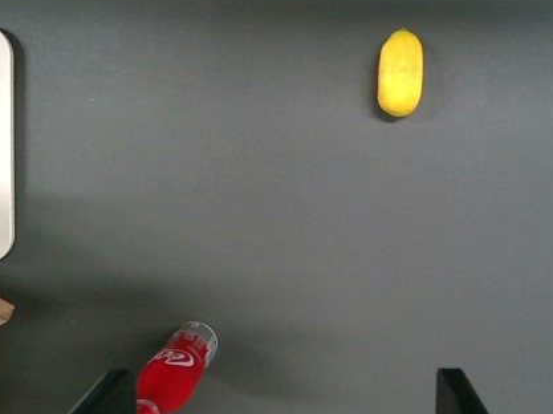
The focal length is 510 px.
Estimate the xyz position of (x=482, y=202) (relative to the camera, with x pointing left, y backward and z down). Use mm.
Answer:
(-233, -564, -5)

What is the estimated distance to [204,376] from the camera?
61.2 cm

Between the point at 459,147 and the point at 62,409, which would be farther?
the point at 62,409

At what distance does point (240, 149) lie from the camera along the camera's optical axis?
1.905ft

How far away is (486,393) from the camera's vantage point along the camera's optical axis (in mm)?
586

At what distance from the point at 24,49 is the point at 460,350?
23.83 inches

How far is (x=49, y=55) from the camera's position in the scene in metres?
0.588

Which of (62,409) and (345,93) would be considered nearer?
(345,93)

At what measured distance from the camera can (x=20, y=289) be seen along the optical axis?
2.039 feet

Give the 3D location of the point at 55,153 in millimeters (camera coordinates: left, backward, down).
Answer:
(252, -600, -62)

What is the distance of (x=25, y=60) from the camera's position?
1.937 ft

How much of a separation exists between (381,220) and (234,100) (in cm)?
21.4

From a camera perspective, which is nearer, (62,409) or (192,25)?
(192,25)

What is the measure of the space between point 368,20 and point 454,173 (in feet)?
0.638

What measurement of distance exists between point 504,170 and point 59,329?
1.805 feet

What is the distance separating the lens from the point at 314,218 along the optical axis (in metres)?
0.582

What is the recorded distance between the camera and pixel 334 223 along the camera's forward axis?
1.903ft

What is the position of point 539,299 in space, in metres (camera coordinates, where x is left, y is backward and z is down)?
(-0.304, -0.570, 0.107)

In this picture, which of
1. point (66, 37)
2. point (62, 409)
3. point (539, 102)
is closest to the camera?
point (539, 102)

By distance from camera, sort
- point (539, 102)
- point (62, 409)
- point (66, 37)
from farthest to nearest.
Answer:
point (62, 409)
point (66, 37)
point (539, 102)

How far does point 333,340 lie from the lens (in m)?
0.595

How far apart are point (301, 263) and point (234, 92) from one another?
208 millimetres

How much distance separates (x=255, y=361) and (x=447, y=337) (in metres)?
0.227
